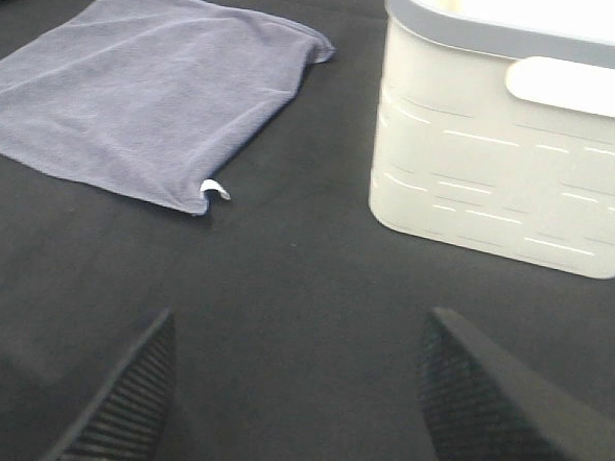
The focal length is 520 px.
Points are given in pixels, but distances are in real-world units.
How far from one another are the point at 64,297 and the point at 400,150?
27.8 cm

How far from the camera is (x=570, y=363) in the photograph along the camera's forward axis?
385 mm

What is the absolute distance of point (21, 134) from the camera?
1.686 feet

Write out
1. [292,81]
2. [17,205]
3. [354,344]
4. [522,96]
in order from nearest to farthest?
[522,96] → [354,344] → [17,205] → [292,81]

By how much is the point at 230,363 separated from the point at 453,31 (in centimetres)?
26.1

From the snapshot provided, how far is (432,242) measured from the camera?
44.8 cm

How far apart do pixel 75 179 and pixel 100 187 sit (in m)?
0.03

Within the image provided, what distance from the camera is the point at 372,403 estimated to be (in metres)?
0.36

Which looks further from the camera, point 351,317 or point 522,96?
point 351,317

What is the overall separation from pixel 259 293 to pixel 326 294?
0.05 meters

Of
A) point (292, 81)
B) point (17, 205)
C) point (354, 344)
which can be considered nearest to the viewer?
point (354, 344)

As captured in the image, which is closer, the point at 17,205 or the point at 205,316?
the point at 205,316

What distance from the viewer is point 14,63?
0.59 m

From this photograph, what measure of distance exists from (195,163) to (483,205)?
0.844 feet

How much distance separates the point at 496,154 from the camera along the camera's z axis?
35.2 centimetres

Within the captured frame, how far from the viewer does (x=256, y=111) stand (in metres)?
0.55

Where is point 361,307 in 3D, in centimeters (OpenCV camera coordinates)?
(4.2, 5.9, 40.7)

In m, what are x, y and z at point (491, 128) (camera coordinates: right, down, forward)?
(0.117, -0.065, 0.336)

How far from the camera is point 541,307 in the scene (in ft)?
1.35

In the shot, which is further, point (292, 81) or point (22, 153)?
point (292, 81)

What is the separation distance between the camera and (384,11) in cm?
68.5

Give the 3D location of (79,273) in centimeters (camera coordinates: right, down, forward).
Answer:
(-18.1, 3.4, 41.7)

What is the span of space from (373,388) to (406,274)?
0.330 ft
